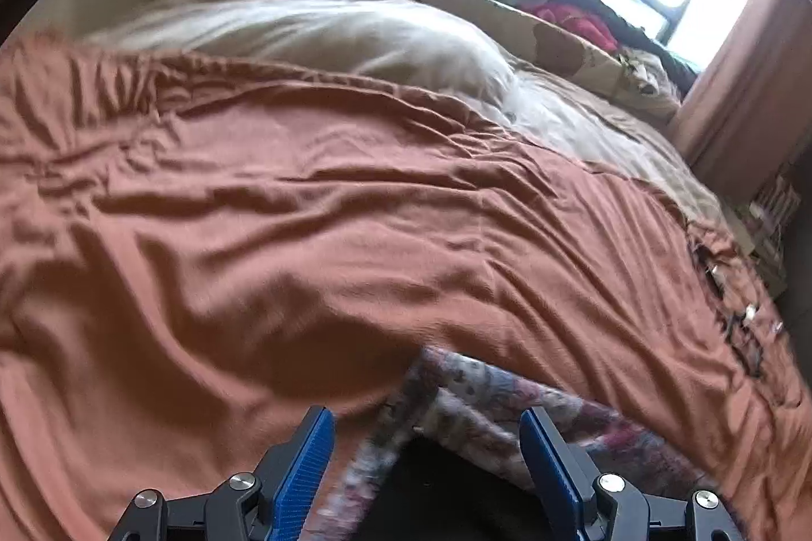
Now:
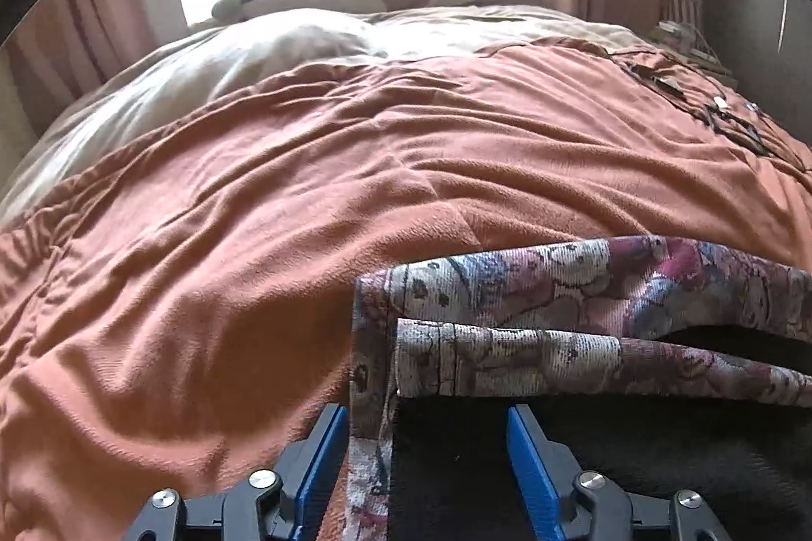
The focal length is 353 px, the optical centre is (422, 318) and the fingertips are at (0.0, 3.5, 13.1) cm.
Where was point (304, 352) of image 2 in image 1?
[361, 368]
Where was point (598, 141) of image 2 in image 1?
[628, 313]
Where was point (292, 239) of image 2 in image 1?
[386, 279]
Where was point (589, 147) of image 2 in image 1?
[614, 319]
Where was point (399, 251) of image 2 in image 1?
[455, 336]
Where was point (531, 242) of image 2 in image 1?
[537, 378]
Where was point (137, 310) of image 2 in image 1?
[235, 251]
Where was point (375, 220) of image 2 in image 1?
[447, 298]
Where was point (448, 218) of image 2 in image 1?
[495, 328]
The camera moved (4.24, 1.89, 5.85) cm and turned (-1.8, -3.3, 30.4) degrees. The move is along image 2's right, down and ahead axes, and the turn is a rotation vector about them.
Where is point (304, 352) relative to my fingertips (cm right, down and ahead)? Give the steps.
Match in image 1: (361, 368)
Lens distortion: small
Corrected for the turn = (361, 368) rotated by (1.8, 3.3, -30.4) degrees = (411, 375)
Parallax in x = 411 − 304 = 107 px
Pixels from centre = 411 − 422 = -11 px
Depth = (focal length × move right − pixels from centre × move ahead) / parallax = (353 × 4.24 − (-11) × 5.85) / 107 = (1496.72 − (-64.35)) / 107 = 1561.07 / 107 = 14.6 cm
Right of the camera ≈ -5.1 cm
Down from the camera ≈ 1.5 cm
Offset = (right, down, depth) − fingertips = (-5.1, 1.5, 14.6) − (0.0, 3.5, 13.1) = (-5.1, -2.0, 1.5) cm
Between the fingers? no
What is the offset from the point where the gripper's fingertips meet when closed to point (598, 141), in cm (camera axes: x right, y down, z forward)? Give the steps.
Match in image 1: (628, 313)
Lens distortion: too large to triangulate
Depth by eye ≈ 21.0 cm
Right of the camera ≈ 12.9 cm
Down from the camera ≈ -12.9 cm
Offset = (right, down, depth) − fingertips = (12.9, -12.9, 21.0) − (0.0, 3.5, 13.1) = (12.9, -16.4, 7.9) cm
Between the fingers? no
